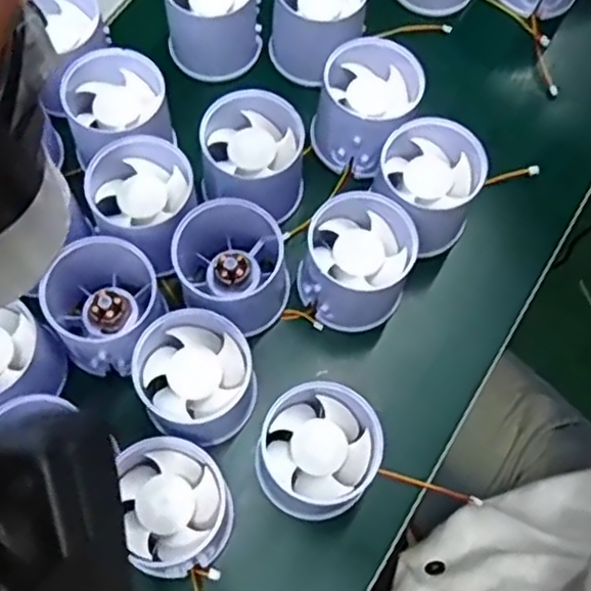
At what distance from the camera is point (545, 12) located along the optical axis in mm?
442

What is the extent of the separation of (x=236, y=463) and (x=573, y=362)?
1080 millimetres

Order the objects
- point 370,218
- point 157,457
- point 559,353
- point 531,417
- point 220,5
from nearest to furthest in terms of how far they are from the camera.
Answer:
point 157,457 < point 370,218 < point 220,5 < point 531,417 < point 559,353

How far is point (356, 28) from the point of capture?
393 millimetres

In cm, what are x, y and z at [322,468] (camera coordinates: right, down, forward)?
(1.2, 7.5, 29.7)

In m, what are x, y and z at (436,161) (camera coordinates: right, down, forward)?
(0.072, -0.069, 0.361)

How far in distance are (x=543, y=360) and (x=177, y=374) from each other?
1.119 m

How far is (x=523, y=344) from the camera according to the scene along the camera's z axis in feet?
4.277

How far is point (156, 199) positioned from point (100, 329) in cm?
6.9

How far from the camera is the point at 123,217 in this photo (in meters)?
0.339

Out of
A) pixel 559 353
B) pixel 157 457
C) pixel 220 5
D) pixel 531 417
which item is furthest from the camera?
pixel 559 353

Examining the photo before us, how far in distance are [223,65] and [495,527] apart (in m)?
0.334

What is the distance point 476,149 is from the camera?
1.156 ft

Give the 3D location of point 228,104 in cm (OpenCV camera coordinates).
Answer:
(-3.5, -9.8, 36.1)

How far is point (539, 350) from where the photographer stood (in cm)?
129.6

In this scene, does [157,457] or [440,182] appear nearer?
[157,457]

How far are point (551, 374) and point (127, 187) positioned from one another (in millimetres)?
1125

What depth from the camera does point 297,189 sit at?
378 mm

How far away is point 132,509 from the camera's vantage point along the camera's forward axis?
288mm

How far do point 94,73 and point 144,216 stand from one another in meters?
0.087

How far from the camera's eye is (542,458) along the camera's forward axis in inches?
20.34

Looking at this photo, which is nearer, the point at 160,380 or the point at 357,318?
the point at 160,380

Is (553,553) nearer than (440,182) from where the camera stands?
No
